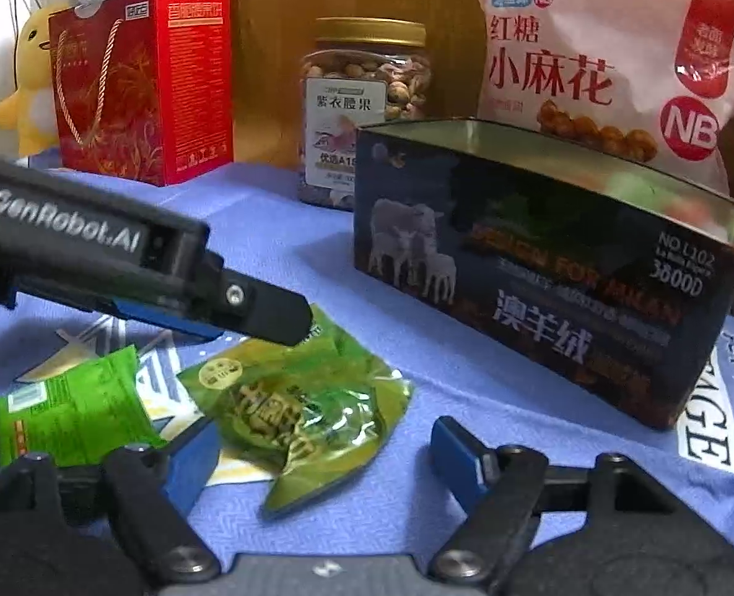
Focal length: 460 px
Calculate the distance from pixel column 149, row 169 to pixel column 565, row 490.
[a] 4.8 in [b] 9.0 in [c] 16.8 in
c
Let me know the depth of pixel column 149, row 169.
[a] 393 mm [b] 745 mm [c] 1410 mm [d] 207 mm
a
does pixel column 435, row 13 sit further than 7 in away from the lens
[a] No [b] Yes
b
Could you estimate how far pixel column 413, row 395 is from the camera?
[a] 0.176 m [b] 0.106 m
a
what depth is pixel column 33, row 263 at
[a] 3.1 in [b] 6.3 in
a
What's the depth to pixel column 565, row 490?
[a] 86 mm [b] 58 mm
a
